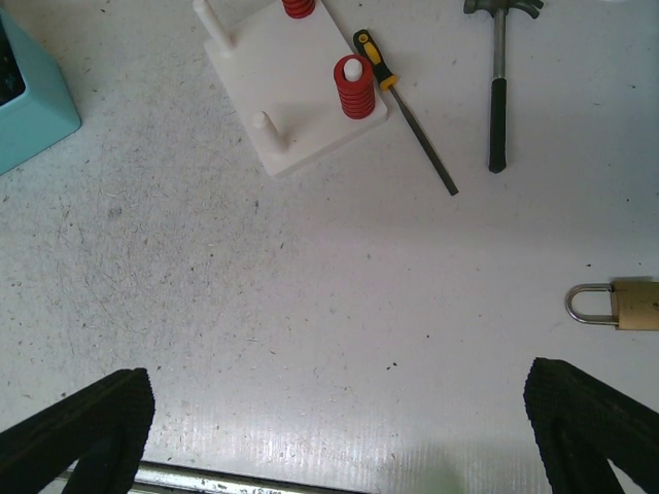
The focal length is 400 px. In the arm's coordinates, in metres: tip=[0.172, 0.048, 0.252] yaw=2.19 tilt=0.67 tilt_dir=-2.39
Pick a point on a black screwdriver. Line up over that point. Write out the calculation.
Black screwdriver: pixel (365, 46)
Going straight down, the gripper lands at: (366, 341)
Offset right in the picture ≈ 0.005 m
Offset up in the picture ≈ 0.262 m
Picture right, in the arm's axes = (cos(yaw), sin(yaw)) = (cos(2.19), sin(2.19)) = (-0.580, 0.814)
Picture up, in the arm's axes = (-sin(yaw), cos(yaw)) = (-0.814, -0.580)
Move = offset right * picture right + offset up * picture up = 0.005 * (-0.580, 0.814) + 0.262 * (-0.814, -0.580) = (-0.216, -0.148) m
New position = tip + move = (0.172, 0.048) + (-0.216, -0.148) = (-0.044, -0.100) m
Length of the move = sqrt((-0.216)^2 + (-0.148)^2) = 0.262 m
Lined up before the move (within 0.02 m)? 0.262 >= 0.02, so no
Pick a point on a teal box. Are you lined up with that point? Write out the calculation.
Teal box: pixel (39, 117)
Going straight down, the gripper lands at: (366, 341)
Offset right in the picture ≈ -0.300 m
Offset up in the picture ≈ 0.205 m
Picture right, in the arm's axes = (cos(yaw), sin(yaw)) = (cos(2.19), sin(2.19)) = (-0.580, 0.814)
Picture up, in the arm's axes = (-sin(yaw), cos(yaw)) = (-0.814, -0.580)
Move = offset right * picture right + offset up * picture up = -0.300 * (-0.580, 0.814) + 0.205 * (-0.814, -0.580) = (0.007, -0.363) m
New position = tip + move = (0.172, 0.048) + (0.007, -0.363) = (0.179, -0.315) m
Length of the move = sqrt(0.007^2 + (-0.363)^2) = 0.363 m
Lined up (within 0.02 m)? 0.363 >= 0.02, so no
